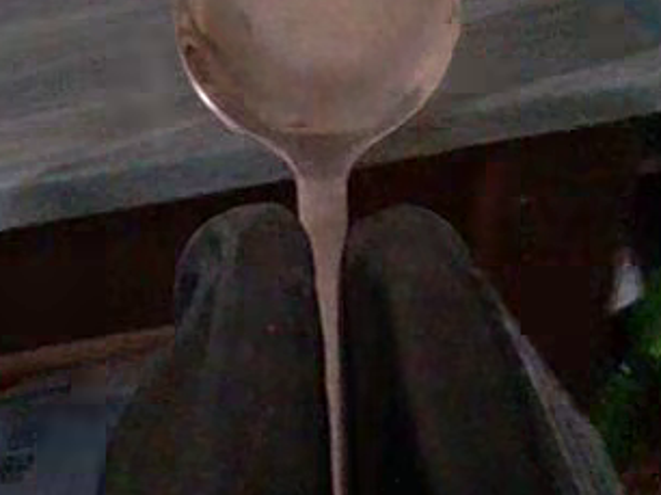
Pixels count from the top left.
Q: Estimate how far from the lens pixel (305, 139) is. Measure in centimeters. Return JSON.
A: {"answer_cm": 12.5}
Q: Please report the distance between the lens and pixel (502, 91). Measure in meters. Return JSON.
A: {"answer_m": 0.318}
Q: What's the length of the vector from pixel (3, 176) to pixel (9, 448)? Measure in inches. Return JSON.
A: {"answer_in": 23.4}
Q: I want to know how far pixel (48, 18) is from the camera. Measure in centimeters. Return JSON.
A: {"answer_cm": 40.3}
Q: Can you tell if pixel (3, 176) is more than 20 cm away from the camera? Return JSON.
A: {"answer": true}
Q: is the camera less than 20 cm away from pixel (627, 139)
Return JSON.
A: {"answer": false}
